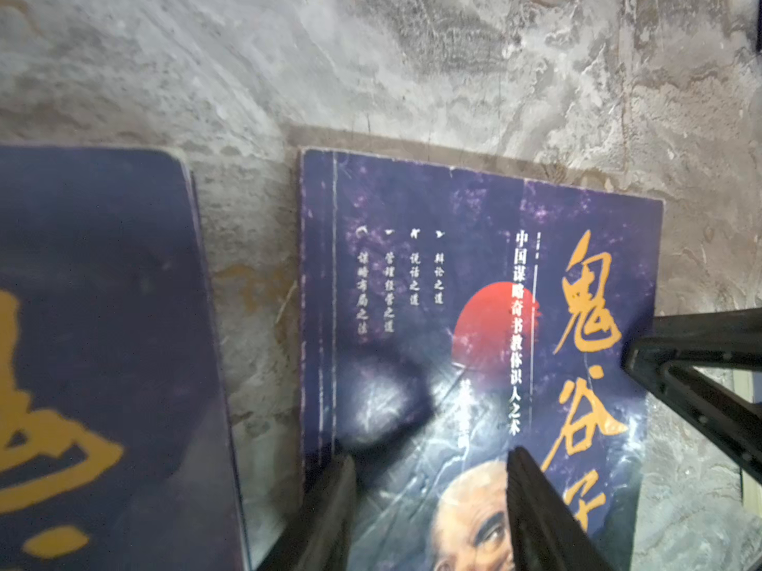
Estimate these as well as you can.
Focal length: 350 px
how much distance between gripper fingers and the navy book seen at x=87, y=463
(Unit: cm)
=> about 7.3 cm
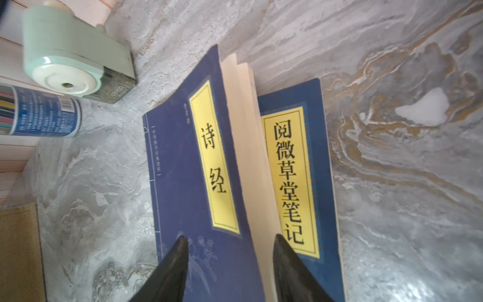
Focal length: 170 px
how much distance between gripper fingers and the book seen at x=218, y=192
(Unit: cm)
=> about 3.3 cm
